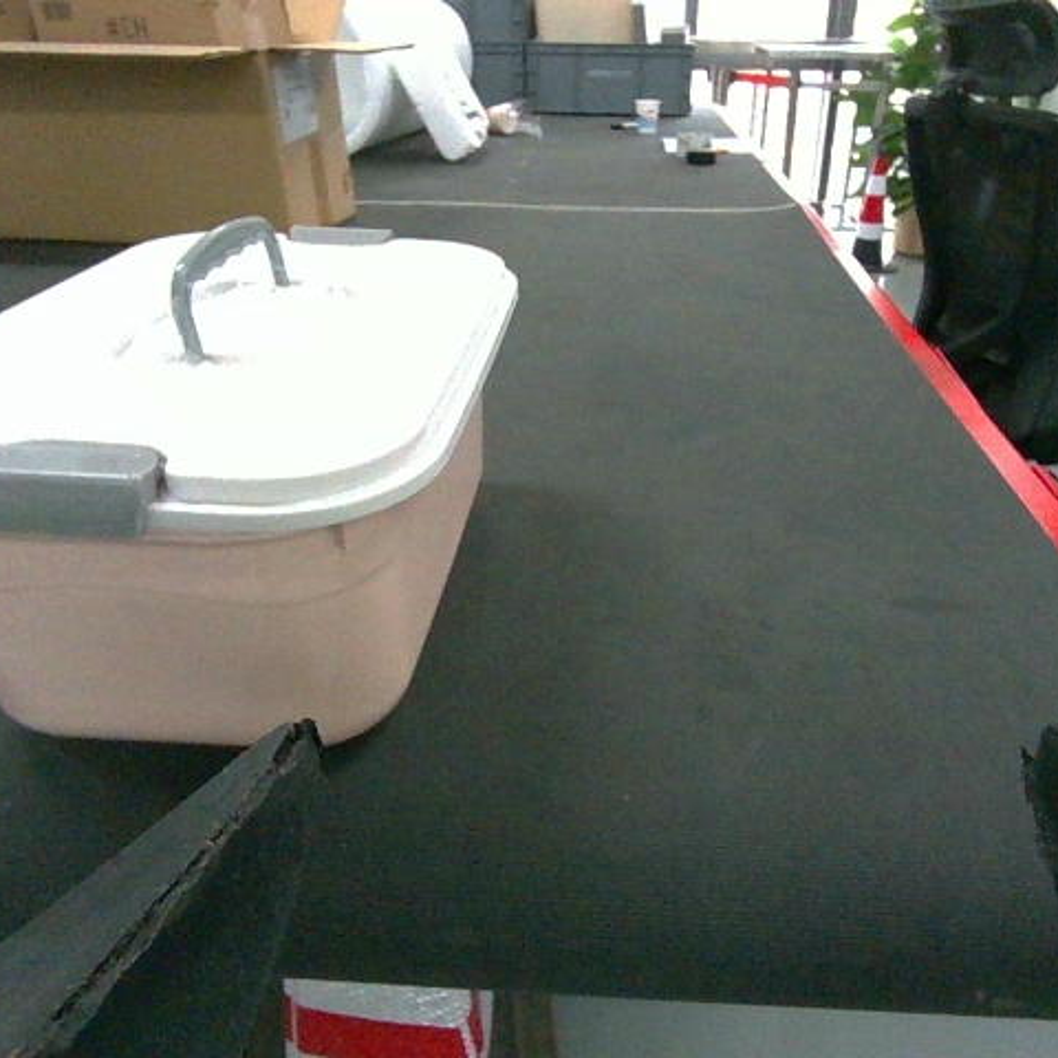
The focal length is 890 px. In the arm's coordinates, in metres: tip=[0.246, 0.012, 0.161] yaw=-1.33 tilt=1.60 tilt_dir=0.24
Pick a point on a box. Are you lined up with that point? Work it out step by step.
Box: pixel (177, 596)
Where the gripper would land if lowered vertically: below the image
Gap right in the image ≈ -0.166 m
Gap up in the image ≈ 0.204 m
Image right, in the arm's axes = (cos(yaw), sin(yaw)) = (cos(-1.33), sin(-1.33)) = (0.238, -0.971)
Image up, in the arm's axes = (-sin(yaw), cos(yaw)) = (0.971, 0.238)
Move = gap right × image right + gap up × image up = -0.166 × (0.238, -0.971) + 0.204 × (0.971, 0.238) = (0.159, 0.210) m
New position = tip + move = (0.246, 0.012) + (0.159, 0.210) = (0.405, 0.222) m
Distance to move = √(0.159² + 0.210²) = 0.263 m
Lined up (within 0.02 m)? 0.263 ≥ 0.02, so no
